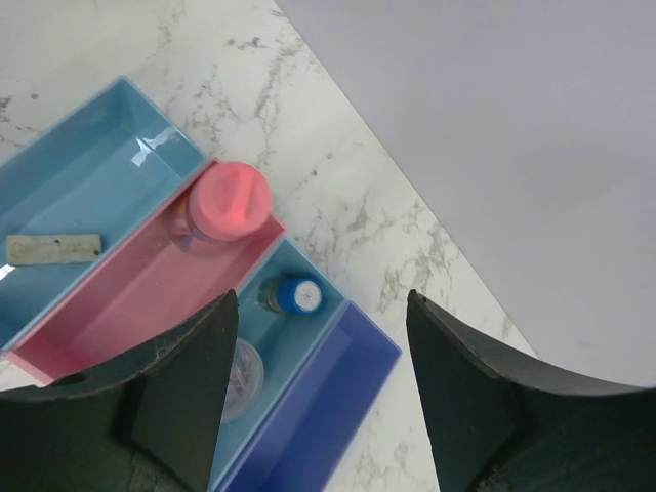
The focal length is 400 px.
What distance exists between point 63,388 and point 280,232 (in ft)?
0.765

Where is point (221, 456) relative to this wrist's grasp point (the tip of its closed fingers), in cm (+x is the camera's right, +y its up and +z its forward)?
(-6.8, -12.1, 11.9)

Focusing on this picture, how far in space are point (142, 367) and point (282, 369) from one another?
0.232 m

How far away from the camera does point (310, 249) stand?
389 millimetres

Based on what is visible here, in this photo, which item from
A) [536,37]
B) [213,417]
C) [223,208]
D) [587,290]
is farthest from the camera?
[587,290]

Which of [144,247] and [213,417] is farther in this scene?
[144,247]

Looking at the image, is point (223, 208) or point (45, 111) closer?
point (223, 208)

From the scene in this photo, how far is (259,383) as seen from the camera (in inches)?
11.69

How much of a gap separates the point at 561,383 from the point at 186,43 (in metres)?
0.380

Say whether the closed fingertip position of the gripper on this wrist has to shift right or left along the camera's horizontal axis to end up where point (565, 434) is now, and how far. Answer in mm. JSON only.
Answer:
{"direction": "right", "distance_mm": 33}

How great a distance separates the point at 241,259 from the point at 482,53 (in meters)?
0.247

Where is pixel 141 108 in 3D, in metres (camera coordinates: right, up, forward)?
(-0.126, 0.095, 0.271)

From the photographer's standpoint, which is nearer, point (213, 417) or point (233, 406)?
point (213, 417)

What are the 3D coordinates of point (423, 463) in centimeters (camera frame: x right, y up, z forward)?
(10.7, -23.8, 43.5)

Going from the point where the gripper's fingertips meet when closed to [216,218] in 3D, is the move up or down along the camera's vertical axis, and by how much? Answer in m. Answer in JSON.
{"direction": "up", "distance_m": 0.036}

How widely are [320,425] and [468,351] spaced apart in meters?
0.288

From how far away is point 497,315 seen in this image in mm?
516

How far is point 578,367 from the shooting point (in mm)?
510

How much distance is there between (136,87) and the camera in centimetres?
25.7

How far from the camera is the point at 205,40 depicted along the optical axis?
1.163 ft

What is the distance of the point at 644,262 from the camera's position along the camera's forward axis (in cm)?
34.5

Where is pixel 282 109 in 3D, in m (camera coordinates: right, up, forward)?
(-0.042, 0.133, 0.387)

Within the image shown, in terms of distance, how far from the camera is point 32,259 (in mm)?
266

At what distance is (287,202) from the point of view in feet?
1.251

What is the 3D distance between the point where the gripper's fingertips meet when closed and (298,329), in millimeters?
187

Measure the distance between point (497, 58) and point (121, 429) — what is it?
1.098ft

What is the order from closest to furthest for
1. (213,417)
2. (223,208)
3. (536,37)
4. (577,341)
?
(213,417) < (223,208) < (536,37) < (577,341)
